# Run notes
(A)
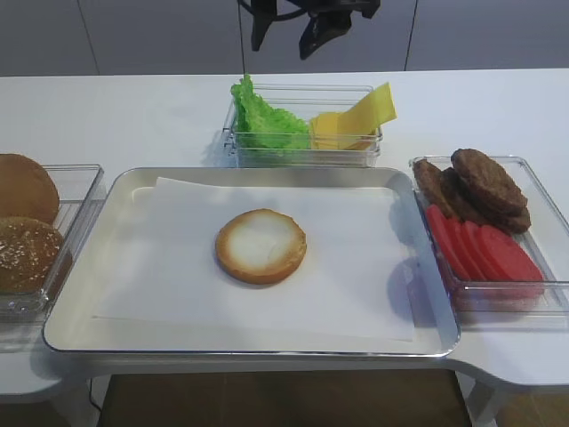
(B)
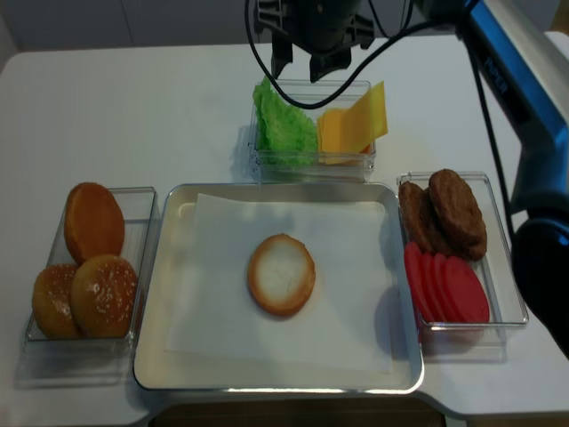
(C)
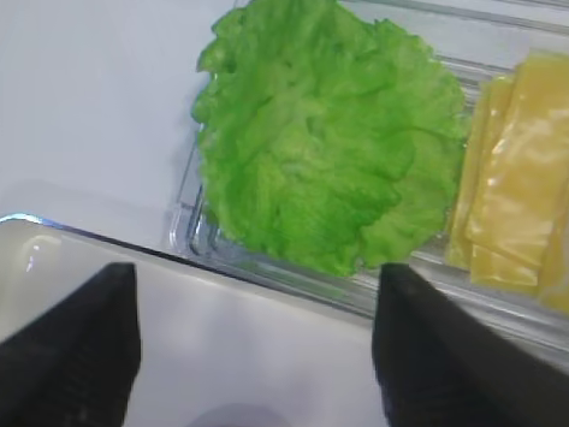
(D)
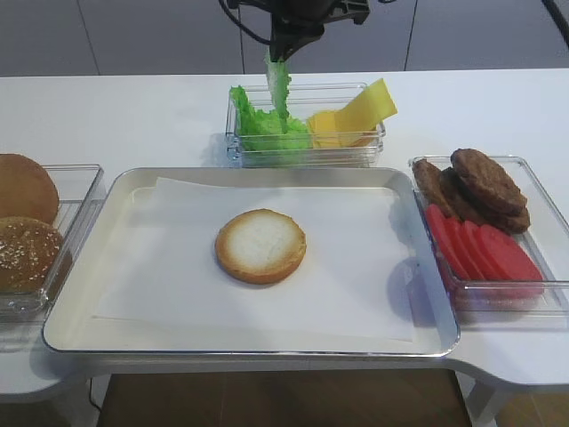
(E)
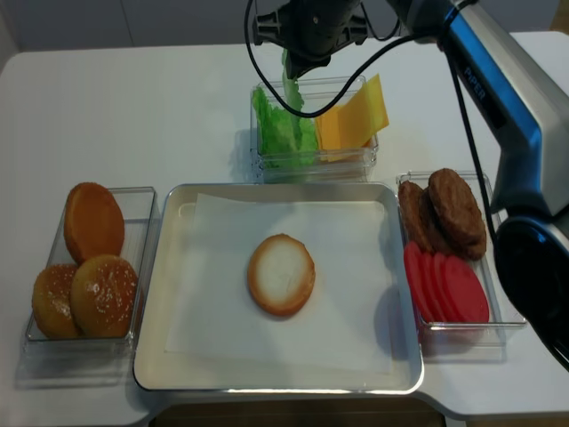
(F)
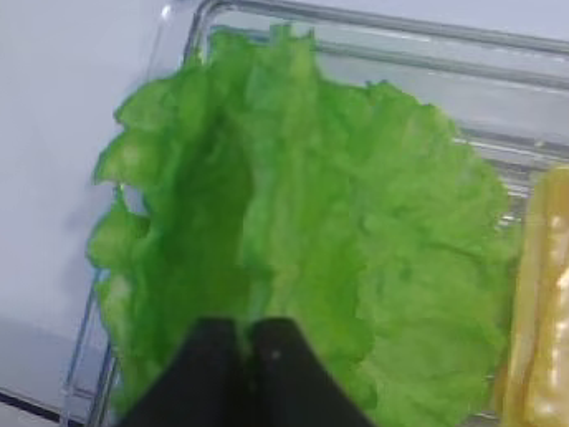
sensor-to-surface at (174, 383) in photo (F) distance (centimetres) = 9.5
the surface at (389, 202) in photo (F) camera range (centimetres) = 23.2
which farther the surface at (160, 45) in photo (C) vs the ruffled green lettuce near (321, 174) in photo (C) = surface at (160, 45) in photo (C)
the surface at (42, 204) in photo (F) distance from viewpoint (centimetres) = 30.2
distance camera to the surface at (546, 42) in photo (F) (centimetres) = 27.5
